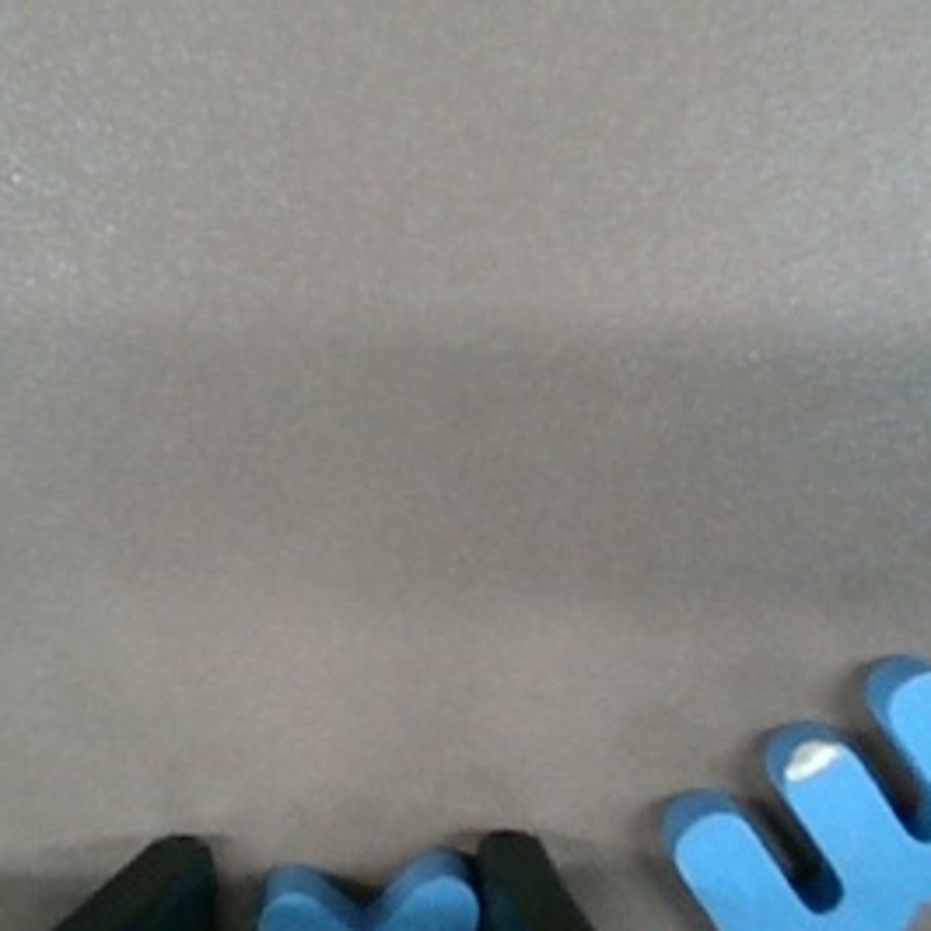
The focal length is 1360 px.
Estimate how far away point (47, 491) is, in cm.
14.7
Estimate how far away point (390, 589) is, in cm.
15.0
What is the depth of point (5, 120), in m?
0.144
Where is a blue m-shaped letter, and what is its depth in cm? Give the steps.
Location: (845, 827)
Edges: (785, 729), (914, 921)
Apparent size = √((914 - 785)² + (921 - 729)²) = 231 px
Real size ≈ 2.5 cm
Depth = focal length · real size / apparent size = 1360 · 2.5 / 231 = 14.7 cm
